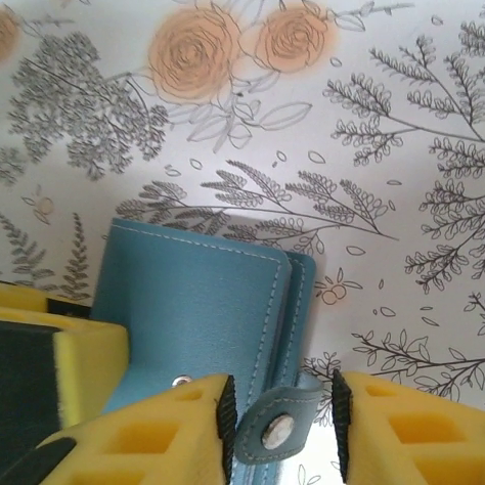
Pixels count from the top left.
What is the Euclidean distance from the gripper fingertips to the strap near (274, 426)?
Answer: 27 mm
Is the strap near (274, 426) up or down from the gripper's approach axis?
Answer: down
